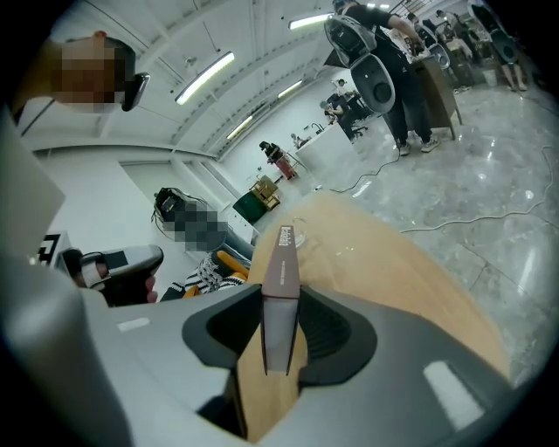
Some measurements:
range to point x=196, y=233: 0.93 m.
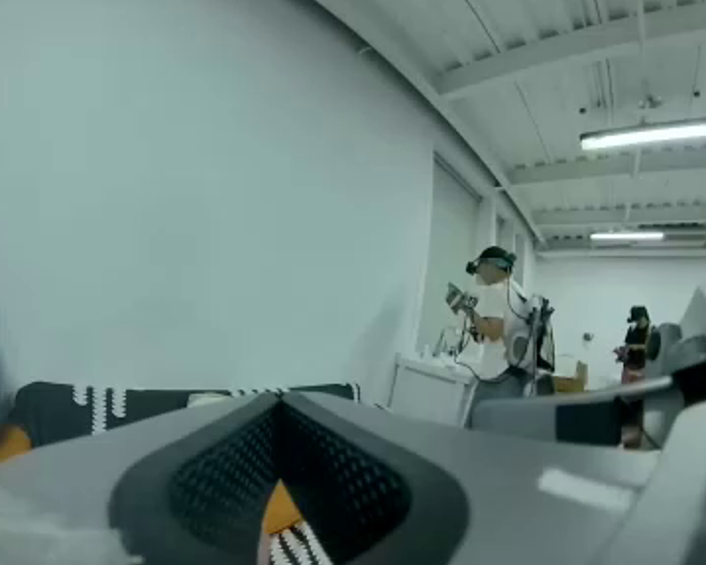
range to the striped sofa at x=103, y=406: 0.71 m.
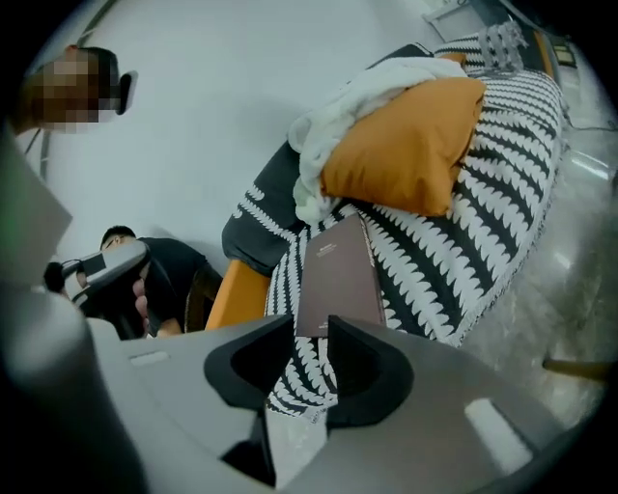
range to the book at x=337, y=274: 0.26 m.
